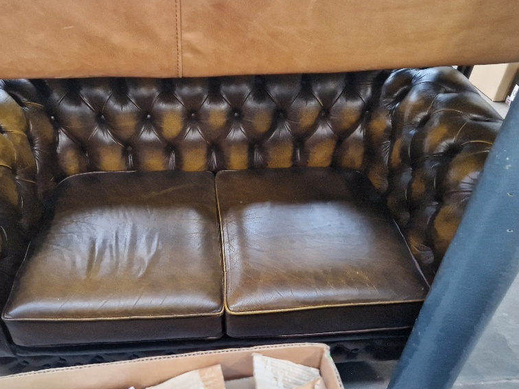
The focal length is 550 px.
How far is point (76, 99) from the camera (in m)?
1.498
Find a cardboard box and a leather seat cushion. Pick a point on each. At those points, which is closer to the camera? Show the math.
Cardboard box: pixel (494, 79), depth ~ 273.6 cm
Leather seat cushion: pixel (123, 263), depth ~ 132.1 cm
Compare the depths: 132.1 < 273.6
Answer: leather seat cushion
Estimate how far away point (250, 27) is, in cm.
120.1
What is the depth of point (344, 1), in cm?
117.8
